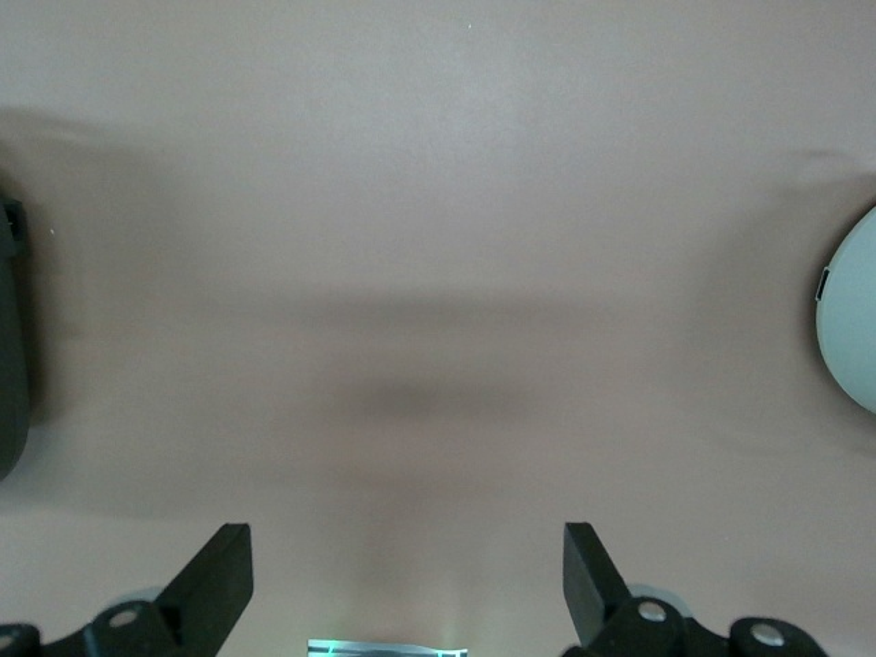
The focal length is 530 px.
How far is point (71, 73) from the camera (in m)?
0.471
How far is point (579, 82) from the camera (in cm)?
46.9
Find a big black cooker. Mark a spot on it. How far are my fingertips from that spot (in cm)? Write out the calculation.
Where the fingertips would meet: at (408, 535), depth ≈ 16.4 cm
Big black cooker: at (6, 371), depth ≈ 49.3 cm
Forward = object depth - fingertip depth = 49.3 - 16.4 = 32.9 cm
Right of the fingertips ≈ -39.8 cm
Down from the fingertips ≈ -2.7 cm
Straight-line distance = sqrt(forward^2 + right^2 + down^2) = sqrt(32.9^2 + (-39.8)^2 + (-2.7)^2) = 51.7 cm
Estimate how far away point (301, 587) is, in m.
0.636
